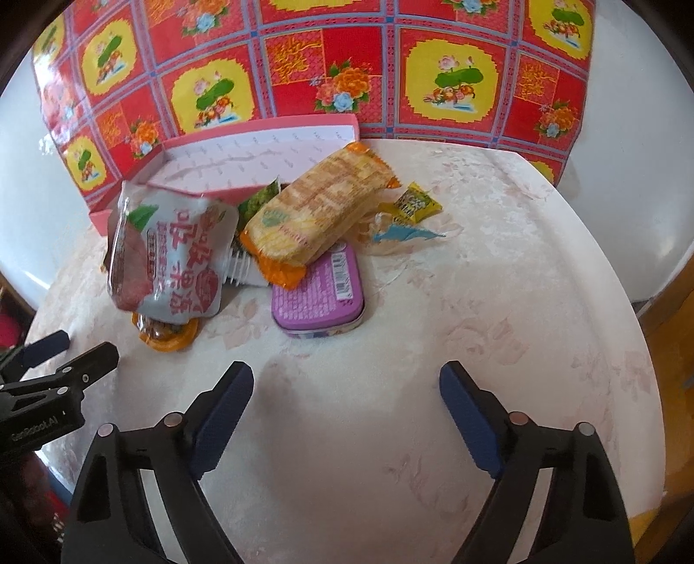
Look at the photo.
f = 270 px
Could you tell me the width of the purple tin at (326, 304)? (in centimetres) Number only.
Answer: 4.6
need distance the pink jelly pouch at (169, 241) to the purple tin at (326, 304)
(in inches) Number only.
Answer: 3.4
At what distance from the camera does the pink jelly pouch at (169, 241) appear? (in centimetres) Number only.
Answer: 10.9
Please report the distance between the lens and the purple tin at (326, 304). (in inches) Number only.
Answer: 5.0
